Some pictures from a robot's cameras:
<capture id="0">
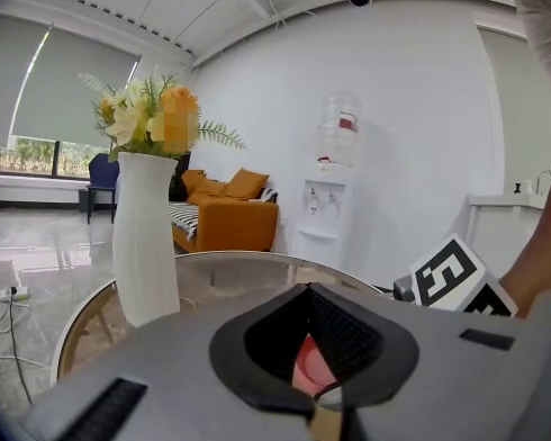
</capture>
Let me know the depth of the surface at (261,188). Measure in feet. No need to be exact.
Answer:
5 ft.
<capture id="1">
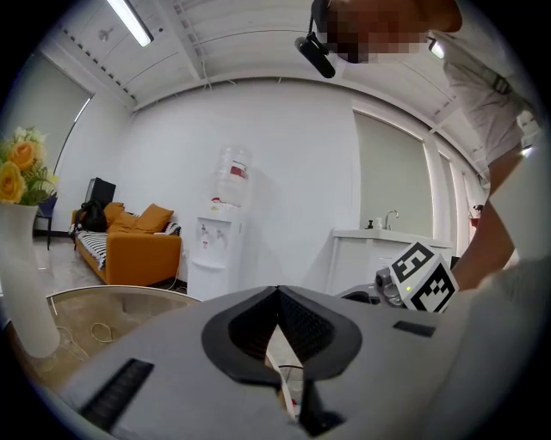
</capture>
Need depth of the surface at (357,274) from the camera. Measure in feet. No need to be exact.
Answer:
2 ft.
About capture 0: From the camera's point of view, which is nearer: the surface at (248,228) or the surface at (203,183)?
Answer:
The surface at (248,228).
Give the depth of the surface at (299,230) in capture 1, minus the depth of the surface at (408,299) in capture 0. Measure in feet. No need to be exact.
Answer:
3 ft.
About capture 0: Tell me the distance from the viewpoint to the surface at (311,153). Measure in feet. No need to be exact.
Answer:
4 ft.
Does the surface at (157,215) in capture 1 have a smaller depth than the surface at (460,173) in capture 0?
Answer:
No.
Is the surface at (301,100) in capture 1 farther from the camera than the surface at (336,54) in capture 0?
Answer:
Yes.
